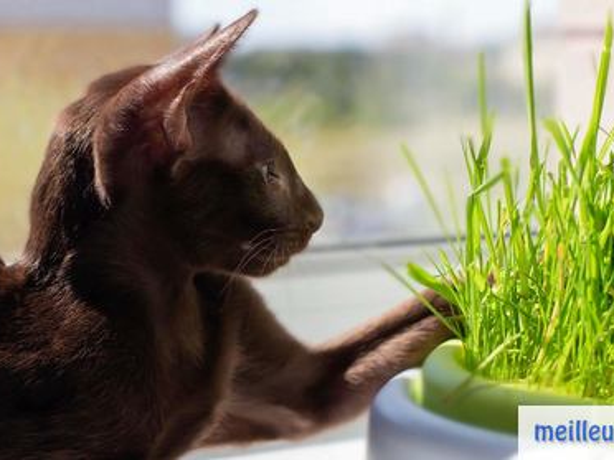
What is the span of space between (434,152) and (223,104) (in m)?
0.53

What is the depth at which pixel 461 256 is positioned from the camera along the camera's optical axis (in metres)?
0.59

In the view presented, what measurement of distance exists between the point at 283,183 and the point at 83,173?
10 centimetres

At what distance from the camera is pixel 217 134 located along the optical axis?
0.54m

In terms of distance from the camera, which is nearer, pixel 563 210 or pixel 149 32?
pixel 563 210

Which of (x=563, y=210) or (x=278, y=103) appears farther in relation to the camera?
(x=278, y=103)

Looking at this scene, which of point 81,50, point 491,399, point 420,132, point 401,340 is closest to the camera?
point 491,399

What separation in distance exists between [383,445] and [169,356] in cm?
10

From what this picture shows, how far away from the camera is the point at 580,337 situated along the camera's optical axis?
512 mm

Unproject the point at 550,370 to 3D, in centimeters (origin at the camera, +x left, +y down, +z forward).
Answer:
(-11, 6, 52)

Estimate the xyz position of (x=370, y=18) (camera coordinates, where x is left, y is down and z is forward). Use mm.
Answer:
(-54, -179, 1008)

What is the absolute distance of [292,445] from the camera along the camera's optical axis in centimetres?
84

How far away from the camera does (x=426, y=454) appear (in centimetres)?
48

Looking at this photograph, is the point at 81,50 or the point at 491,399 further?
the point at 81,50

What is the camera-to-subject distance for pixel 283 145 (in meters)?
0.58

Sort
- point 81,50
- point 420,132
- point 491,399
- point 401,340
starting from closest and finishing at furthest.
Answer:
point 491,399 < point 401,340 < point 81,50 < point 420,132

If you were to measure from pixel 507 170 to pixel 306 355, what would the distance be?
0.20 m

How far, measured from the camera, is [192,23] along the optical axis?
0.91 meters

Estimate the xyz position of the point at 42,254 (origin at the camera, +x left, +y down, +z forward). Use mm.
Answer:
(119, 11, 531)

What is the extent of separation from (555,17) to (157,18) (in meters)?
0.39

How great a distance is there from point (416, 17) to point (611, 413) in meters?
0.61

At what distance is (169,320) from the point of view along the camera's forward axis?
0.54 m

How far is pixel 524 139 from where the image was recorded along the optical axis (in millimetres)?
1088
